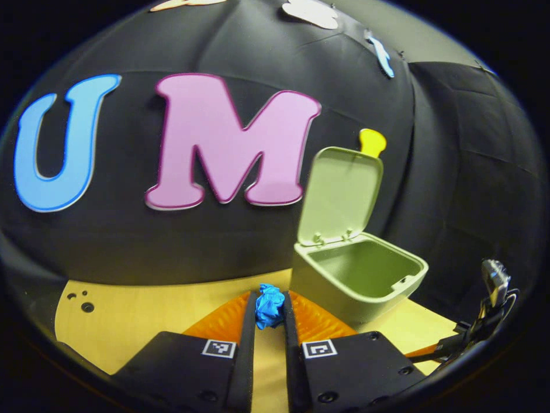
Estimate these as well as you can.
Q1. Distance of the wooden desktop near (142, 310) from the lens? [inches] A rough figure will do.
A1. 13 inches

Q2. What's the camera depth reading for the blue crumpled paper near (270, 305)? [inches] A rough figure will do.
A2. 5 inches

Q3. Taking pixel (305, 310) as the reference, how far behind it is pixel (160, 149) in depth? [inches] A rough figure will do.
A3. 7 inches

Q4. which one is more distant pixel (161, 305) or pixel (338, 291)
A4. pixel (161, 305)

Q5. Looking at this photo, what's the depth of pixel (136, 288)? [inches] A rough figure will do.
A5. 16 inches

